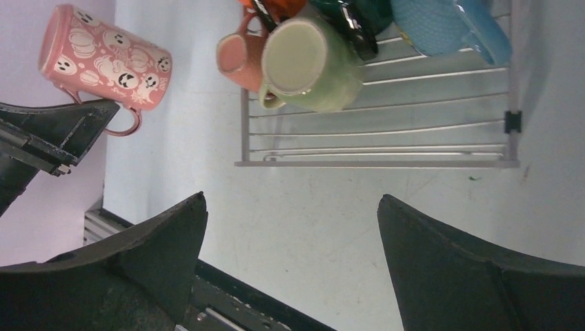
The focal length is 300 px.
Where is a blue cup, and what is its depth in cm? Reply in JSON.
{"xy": [443, 25], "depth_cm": 23.5}
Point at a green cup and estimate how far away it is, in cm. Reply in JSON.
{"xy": [311, 70], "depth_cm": 27.3}
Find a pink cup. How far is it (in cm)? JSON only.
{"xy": [98, 60], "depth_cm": 32.1}
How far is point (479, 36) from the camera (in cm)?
22.3
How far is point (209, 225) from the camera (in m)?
0.540
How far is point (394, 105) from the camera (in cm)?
36.3
